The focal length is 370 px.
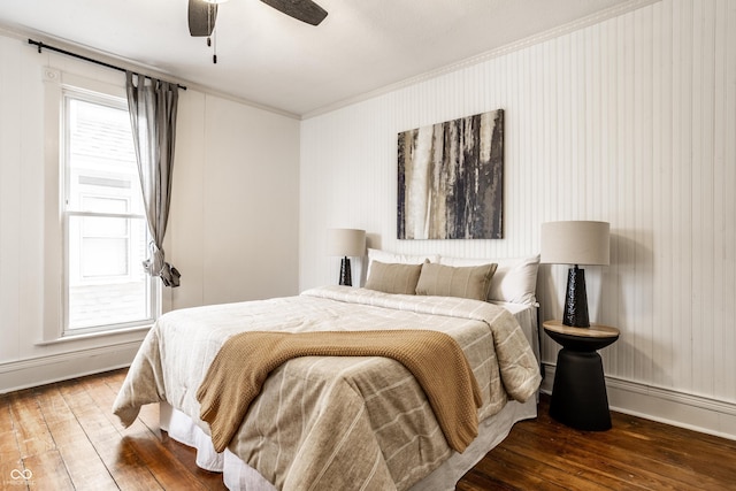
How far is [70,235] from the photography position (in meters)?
3.15

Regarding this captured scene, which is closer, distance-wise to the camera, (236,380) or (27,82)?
(236,380)

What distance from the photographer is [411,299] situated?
103 inches

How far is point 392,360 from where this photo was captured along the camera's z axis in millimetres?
1428

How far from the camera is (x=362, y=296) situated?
9.41 ft

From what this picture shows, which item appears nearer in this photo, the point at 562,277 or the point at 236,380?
the point at 236,380

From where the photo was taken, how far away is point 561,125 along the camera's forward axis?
281 cm

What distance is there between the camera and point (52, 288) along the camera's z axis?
119 inches

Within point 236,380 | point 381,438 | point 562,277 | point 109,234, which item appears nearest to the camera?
point 381,438

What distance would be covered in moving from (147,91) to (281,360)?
3208 millimetres

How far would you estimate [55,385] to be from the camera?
293cm

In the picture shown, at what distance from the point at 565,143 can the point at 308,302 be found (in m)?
2.26

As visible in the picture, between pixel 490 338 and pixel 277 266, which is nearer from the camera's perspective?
pixel 490 338

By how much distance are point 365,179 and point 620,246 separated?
247cm

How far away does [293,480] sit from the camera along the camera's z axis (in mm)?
1139

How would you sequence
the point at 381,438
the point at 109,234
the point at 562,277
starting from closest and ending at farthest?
the point at 381,438
the point at 562,277
the point at 109,234

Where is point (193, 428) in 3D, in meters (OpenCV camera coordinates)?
(-0.92, 0.97, 1.98)

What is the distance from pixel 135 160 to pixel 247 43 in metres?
1.56

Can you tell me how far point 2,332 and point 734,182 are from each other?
16.5 ft

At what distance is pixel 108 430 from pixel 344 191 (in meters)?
3.01

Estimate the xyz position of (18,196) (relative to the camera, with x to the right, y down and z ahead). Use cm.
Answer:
(-268, -38, 287)

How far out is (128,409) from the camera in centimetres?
214

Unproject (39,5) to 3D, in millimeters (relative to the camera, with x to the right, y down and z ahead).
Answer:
(-2250, -1647, 2559)
